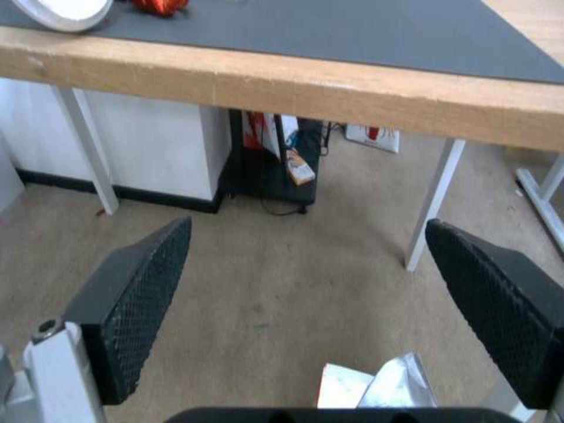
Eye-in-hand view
Query: what is distance of the bag at [382, 385] to the camera
Report lengths in inches. No need to be exact.
Result: 20 inches
Query: Which is nearest the camera out of point [444, 306] and point [60, 211]?
Result: point [444, 306]
Query: What is the distance between point [104, 121] and the bag at [382, 385], measured point to point? Report lengths in inches. No need to be exact.
Result: 43 inches
Query: Distance between point [507, 116] and point [444, 306] please
Report lengths in inches. No need to be exact.
Result: 36 inches
Query: Give me the range from the camera to point [118, 191]. Report lengths in inches. No need to be exact.
Result: 47 inches
